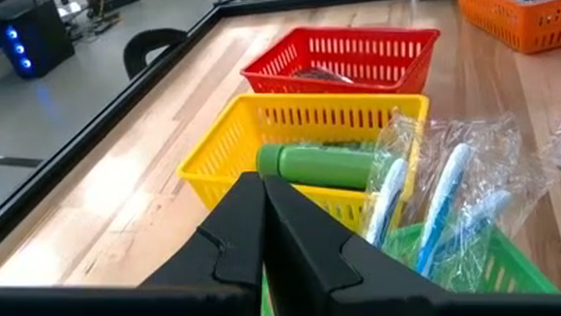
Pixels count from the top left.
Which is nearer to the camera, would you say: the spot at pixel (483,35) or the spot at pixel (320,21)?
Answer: The spot at pixel (483,35) is in front.
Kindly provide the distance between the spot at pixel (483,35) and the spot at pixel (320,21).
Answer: It's about 27.3 cm.
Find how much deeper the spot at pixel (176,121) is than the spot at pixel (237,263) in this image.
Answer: 51.1 cm behind.
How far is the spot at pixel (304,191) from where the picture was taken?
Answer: 33.4 cm, roughly.
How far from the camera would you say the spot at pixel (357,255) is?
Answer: 7.0 cm, roughly.
